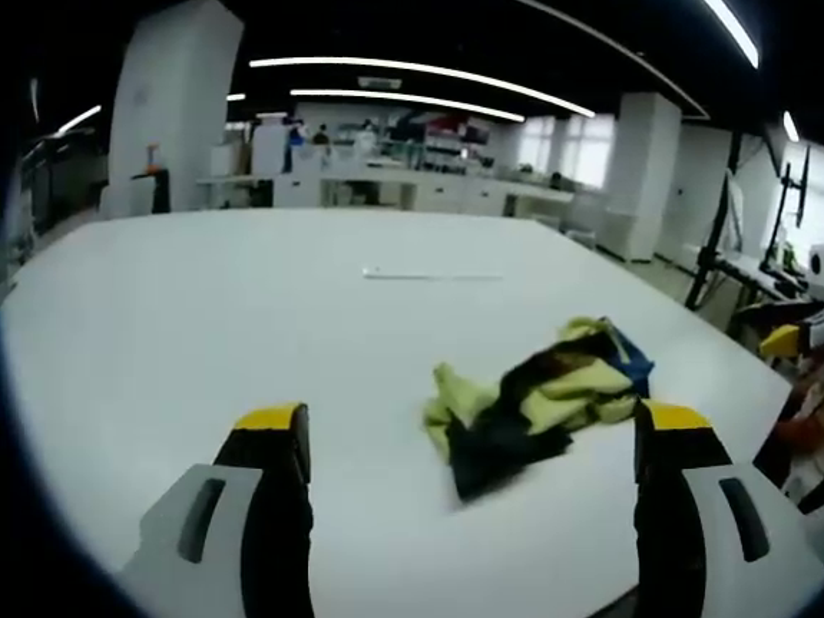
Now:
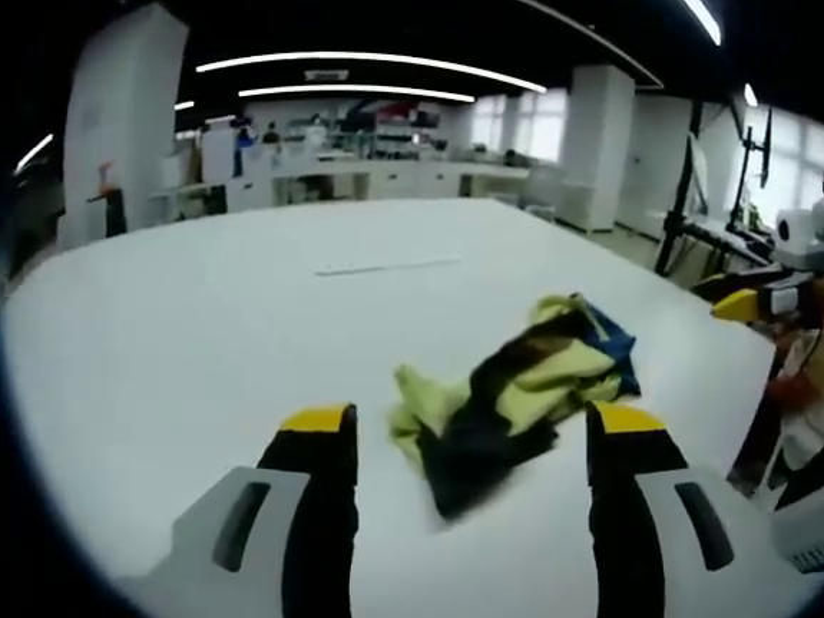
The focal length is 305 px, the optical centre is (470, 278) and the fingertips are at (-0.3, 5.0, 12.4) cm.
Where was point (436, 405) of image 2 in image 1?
[468, 401]
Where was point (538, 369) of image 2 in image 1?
[561, 380]
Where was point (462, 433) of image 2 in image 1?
[488, 427]
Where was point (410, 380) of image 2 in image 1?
[447, 378]
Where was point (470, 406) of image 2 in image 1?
[497, 406]
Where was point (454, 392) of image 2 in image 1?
[485, 392]
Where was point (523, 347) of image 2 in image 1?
[550, 360]
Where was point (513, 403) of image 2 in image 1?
[536, 407]
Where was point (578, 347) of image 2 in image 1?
[600, 366]
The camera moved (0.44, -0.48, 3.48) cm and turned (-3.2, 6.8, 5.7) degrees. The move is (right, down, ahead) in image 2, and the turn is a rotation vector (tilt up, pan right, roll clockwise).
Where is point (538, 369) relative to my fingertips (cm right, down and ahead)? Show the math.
Match in image 1: (561, 380)
Lens distortion: too large to triangulate
Depth ≈ 27.3 cm
Right of the camera ≈ 6.4 cm
Down from the camera ≈ 8.5 cm
Offset = (right, down, depth) - fingertips = (6.4, 8.5, 27.3) - (-0.3, 5.0, 12.4) = (6.7, 3.5, 14.9) cm
Between the fingers? no
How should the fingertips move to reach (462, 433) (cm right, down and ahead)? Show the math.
Match in image 1: (488, 427)
Lens distortion: small
Corrected for the turn = (488, 427) rotated by (3.2, -6.8, -5.7) degrees = (465, 405)
Parallax in y = 405 - 433 = -28 px
Pixels from centre = 405 - 278 = 127 px
Depth = (focal length · move down - pixels from centre · move ahead) / parallax = (305 · (-0.48) - 127 · 3.48) / (-28) = (-146.4 - 441.96) / (-28) = -588.36 / (-28) = 21.0 cm
Right of the camera ≈ -0.6 cm
Down from the camera ≈ 11.7 cm
Offset = (right, down, depth) - fingertips = (-0.6, 11.7, 21.0) - (-0.3, 5.0, 12.4) = (-0.3, 6.7, 8.6) cm
Between the fingers? no
